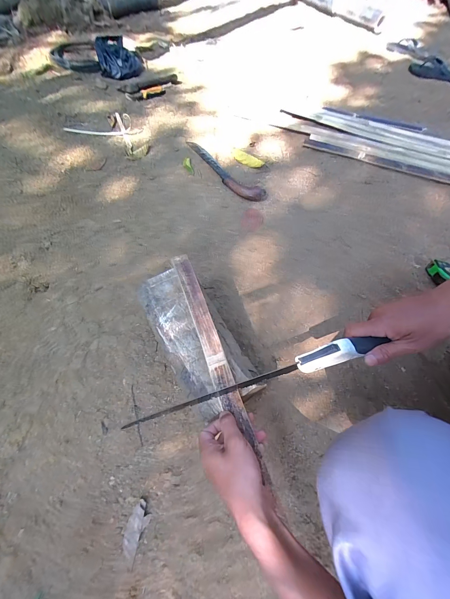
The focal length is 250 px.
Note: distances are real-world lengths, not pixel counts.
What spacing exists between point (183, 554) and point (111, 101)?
1565mm

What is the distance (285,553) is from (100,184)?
3.255 feet

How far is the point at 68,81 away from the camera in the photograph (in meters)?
1.281

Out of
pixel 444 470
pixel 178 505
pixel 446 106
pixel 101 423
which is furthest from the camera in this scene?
pixel 446 106

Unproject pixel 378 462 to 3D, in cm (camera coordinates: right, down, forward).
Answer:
(10.1, 10.7, 16.7)

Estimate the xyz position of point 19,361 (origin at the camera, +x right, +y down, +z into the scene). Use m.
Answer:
(-0.443, 0.133, 0.548)

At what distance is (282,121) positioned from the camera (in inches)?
39.98

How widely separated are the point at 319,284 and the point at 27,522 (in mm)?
742

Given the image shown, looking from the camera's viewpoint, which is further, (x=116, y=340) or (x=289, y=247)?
(x=289, y=247)

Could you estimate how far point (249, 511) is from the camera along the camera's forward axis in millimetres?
271

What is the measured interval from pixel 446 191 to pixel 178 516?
45.74 inches

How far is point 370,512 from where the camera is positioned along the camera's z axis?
6.10 inches

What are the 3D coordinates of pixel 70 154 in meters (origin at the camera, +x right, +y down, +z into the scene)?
(-0.563, -0.529, 0.924)

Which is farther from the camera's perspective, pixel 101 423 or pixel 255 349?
pixel 255 349

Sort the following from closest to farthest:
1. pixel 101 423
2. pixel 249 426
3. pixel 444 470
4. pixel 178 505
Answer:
pixel 444 470 → pixel 249 426 → pixel 178 505 → pixel 101 423

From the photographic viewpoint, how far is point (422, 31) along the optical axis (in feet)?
5.120

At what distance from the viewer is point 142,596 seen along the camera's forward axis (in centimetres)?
37.8

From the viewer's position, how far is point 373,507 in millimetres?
155

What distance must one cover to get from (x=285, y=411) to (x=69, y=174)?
3.265 feet

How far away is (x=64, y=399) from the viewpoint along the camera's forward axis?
504 millimetres

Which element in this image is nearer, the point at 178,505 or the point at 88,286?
the point at 178,505

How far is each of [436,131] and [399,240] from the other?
0.625 m

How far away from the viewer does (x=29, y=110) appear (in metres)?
1.066
